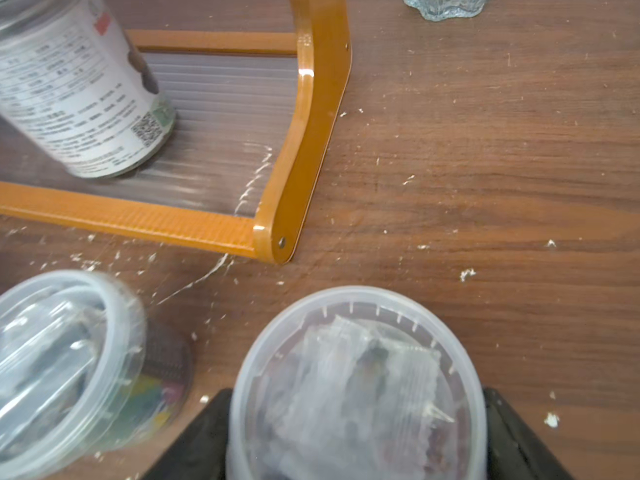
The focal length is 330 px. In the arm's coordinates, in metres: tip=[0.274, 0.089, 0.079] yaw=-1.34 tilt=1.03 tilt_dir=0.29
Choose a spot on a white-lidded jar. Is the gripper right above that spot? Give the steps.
White-lidded jar: pixel (6, 14)
Going straight down, the gripper lands at: (370, 425)
Gap right in the picture ≈ -0.154 m
Gap up in the picture ≈ 0.144 m
Picture right, in the arm's axes = (cos(yaw), sin(yaw)) = (cos(-1.34), sin(-1.34)) = (0.229, -0.973)
Picture up, in the arm's axes = (-sin(yaw), cos(yaw)) = (0.973, 0.229)
Move = gap right × picture right + gap up × picture up = -0.154 × (0.229, -0.973) + 0.144 × (0.973, 0.229) = (0.105, 0.183) m
Goal = tip + move = (0.274, 0.089) + (0.105, 0.183) = (0.379, 0.272) m
Length of the move = √(0.105² + 0.183²) = 0.211 m
Lined up (within 0.02 m)? 0.211 ≥ 0.02, so no
